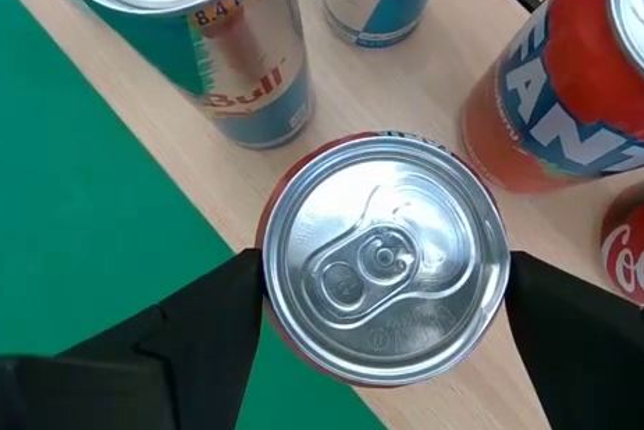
In the gripper's frame, what is the left/right and up/down move toward the red can at (383, 263) (mm)? No need to be exact. Just the number. Positive means right and down.
-2, -9
Report the depth value at the red can at (383, 263). Use mm. No need to be exact. Just the number.
94
